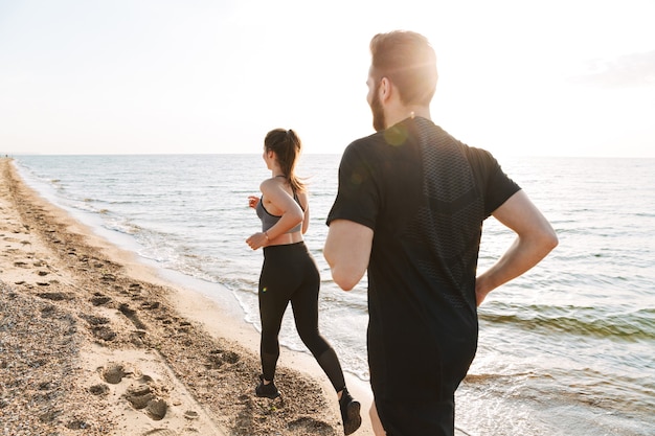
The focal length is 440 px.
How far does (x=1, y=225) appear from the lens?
12.1 meters

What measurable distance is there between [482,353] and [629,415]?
66.3 inches

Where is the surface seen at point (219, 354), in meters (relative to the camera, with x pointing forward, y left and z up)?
(4.91, 1.21, -1.53)

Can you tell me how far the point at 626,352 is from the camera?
20.8ft

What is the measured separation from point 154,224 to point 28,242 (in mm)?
6840

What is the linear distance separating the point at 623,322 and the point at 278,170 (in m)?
7.17

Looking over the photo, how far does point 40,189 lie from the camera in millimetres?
30312

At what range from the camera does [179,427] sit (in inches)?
135

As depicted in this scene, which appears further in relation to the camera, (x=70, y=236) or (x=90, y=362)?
(x=70, y=236)

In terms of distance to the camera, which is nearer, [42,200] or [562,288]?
[562,288]

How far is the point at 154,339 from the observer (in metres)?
5.11

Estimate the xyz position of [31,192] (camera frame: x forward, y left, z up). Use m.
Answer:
(26.41, 17.79, 1.51)

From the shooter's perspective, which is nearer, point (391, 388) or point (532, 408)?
point (391, 388)

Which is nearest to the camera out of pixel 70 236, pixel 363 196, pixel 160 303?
pixel 363 196

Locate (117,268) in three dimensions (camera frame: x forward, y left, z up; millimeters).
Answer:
(8922, 4265, -1021)

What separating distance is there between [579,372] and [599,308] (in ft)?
11.3

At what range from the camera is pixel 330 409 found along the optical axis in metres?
3.98

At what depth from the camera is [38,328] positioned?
15.5 feet

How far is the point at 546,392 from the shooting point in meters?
4.92

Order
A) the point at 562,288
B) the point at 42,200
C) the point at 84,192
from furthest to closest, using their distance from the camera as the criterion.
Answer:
the point at 84,192, the point at 42,200, the point at 562,288

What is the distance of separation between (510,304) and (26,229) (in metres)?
12.5

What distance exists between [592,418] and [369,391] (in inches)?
88.2

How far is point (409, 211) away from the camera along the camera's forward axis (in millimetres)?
1395
